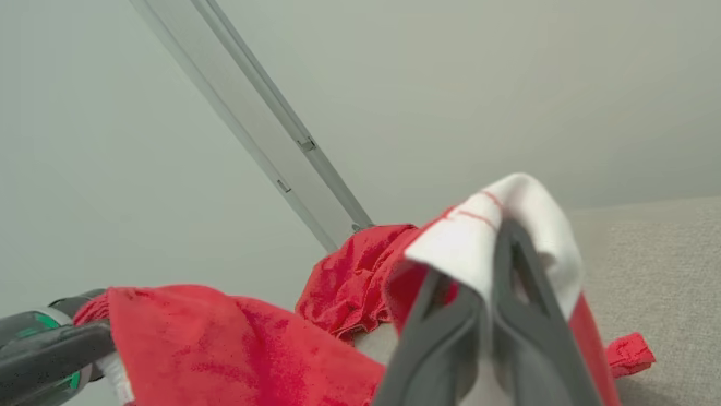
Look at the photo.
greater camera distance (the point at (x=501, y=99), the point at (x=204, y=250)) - The point at (x=204, y=250)
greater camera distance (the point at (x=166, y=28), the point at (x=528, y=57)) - The point at (x=166, y=28)
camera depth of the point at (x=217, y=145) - 118.7 centimetres
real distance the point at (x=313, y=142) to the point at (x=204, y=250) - 32.6 centimetres
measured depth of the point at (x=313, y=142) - 126.4 centimetres
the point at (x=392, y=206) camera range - 124.4 centimetres
